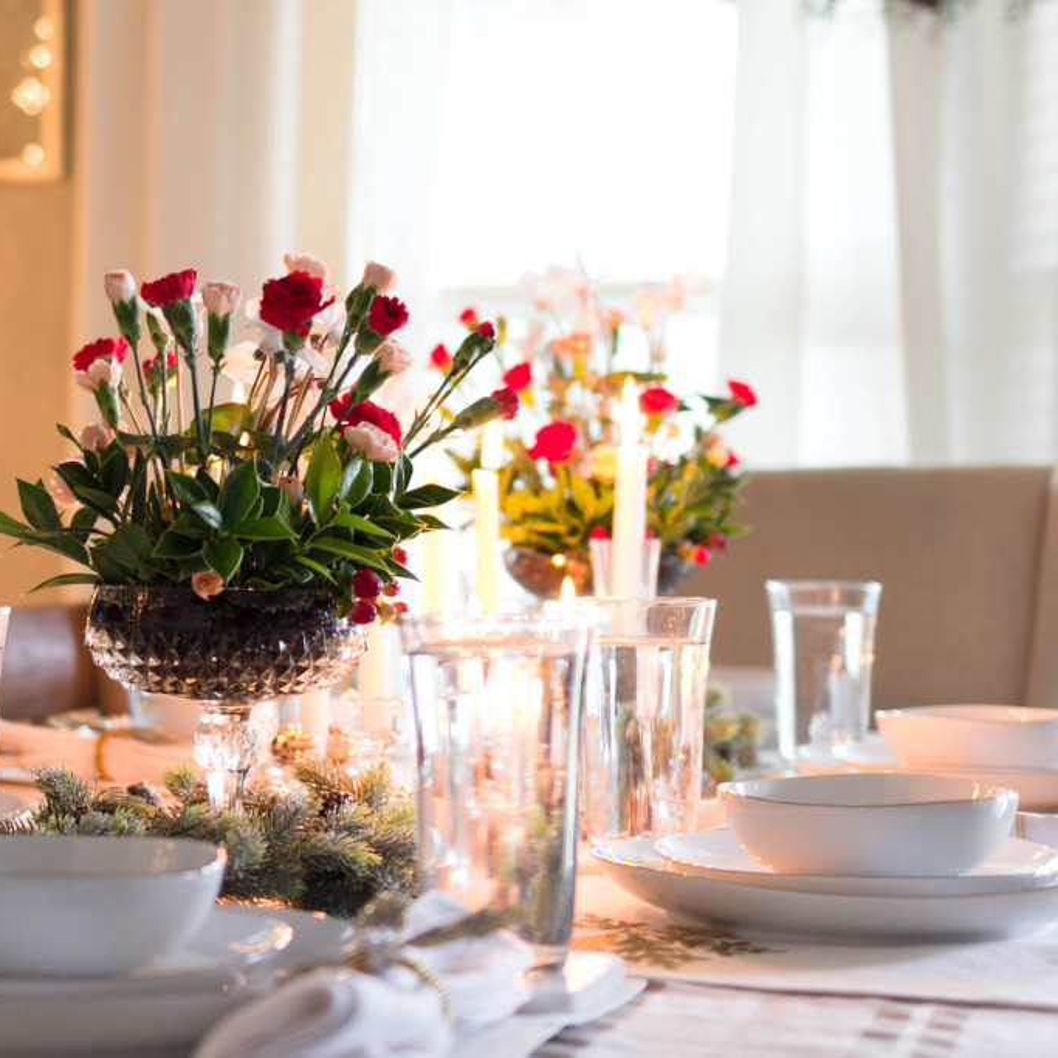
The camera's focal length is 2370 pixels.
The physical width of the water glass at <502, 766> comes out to 0.07 meters.
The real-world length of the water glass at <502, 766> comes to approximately 0.16 meters.
